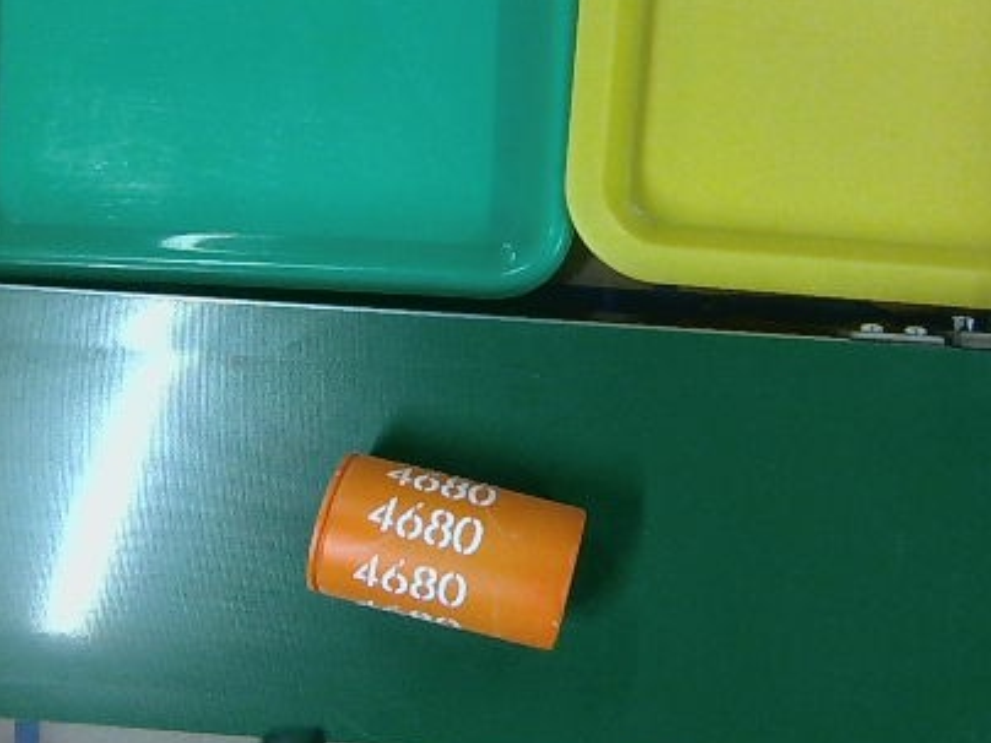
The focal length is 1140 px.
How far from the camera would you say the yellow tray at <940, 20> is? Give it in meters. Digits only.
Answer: 0.443
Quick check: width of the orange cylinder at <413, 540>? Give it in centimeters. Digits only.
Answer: 4.6
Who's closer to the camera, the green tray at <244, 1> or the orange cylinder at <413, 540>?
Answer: orange cylinder
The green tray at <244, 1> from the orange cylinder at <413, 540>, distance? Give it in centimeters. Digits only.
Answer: 22.9
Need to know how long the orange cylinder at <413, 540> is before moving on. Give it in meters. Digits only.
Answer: 0.083
